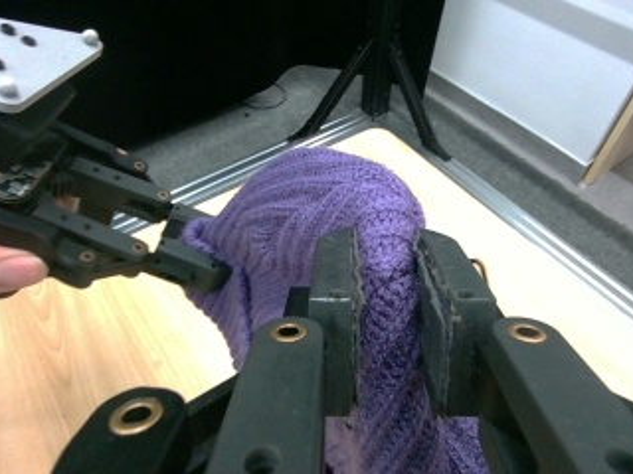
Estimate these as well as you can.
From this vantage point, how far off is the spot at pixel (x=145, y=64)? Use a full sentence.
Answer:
The camera is separated from the spot at pixel (x=145, y=64) by 1393 mm.
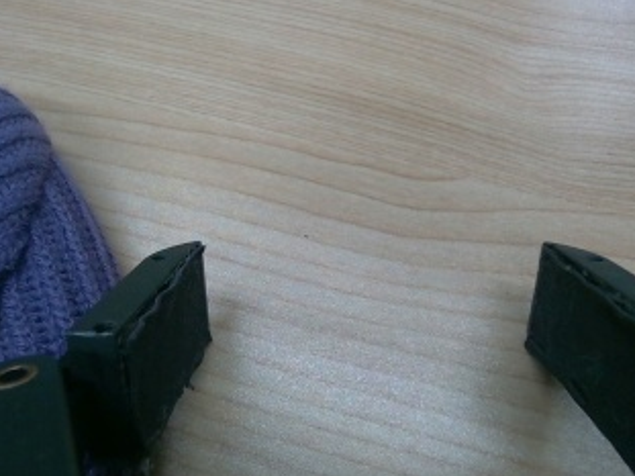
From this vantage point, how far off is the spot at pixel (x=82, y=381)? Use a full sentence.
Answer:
The camera is separated from the spot at pixel (x=82, y=381) by 62 mm.
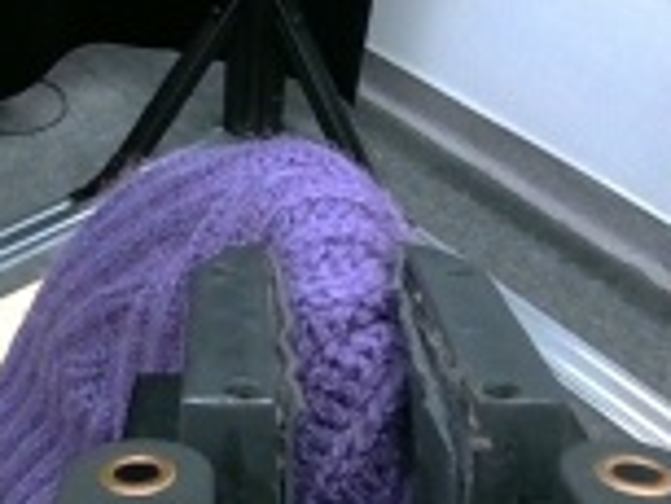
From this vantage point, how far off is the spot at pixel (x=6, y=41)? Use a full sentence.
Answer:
The camera is separated from the spot at pixel (x=6, y=41) by 1694 mm.
